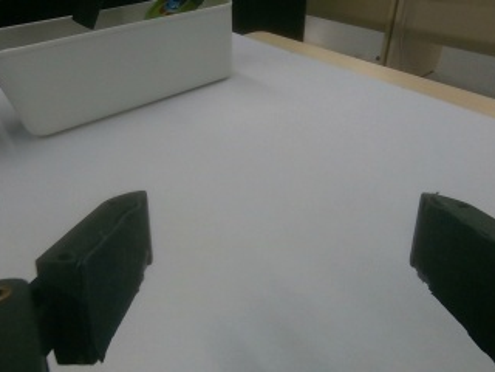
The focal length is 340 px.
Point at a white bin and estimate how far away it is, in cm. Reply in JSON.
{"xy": [76, 73], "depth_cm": 34.9}
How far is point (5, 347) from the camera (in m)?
0.047
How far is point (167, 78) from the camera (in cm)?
41.2
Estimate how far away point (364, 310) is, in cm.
19.9
